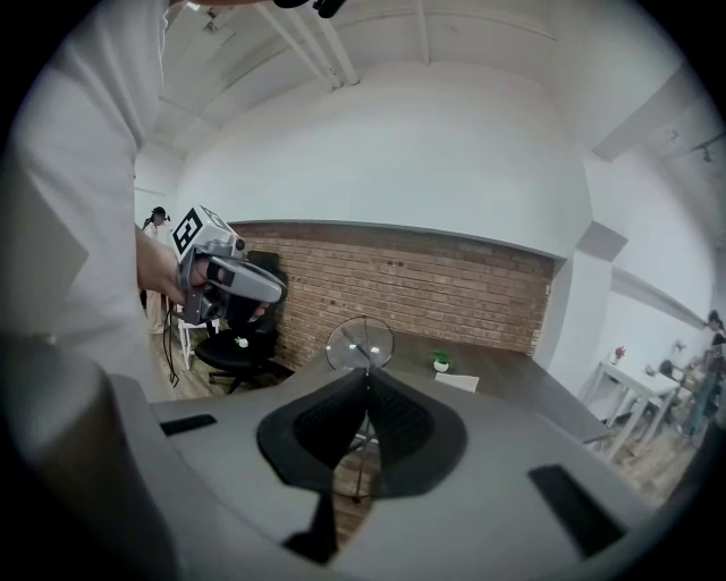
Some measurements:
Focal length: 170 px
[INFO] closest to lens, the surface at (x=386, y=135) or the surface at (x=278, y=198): surface at (x=386, y=135)
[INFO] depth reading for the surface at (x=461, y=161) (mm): 814
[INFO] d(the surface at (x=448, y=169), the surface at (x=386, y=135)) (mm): 486
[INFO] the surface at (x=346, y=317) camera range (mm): 1236
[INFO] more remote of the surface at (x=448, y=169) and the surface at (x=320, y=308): surface at (x=320, y=308)
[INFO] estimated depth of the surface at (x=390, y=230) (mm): 1105
